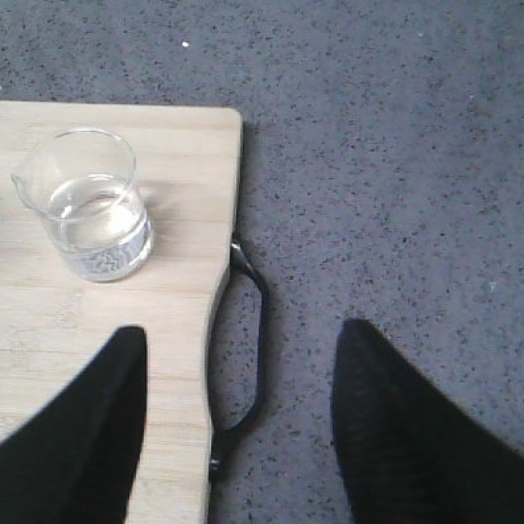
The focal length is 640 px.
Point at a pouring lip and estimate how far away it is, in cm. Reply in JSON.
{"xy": [31, 203], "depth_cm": 25.9}
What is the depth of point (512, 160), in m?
0.36
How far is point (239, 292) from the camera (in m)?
0.32
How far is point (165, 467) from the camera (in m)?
0.26
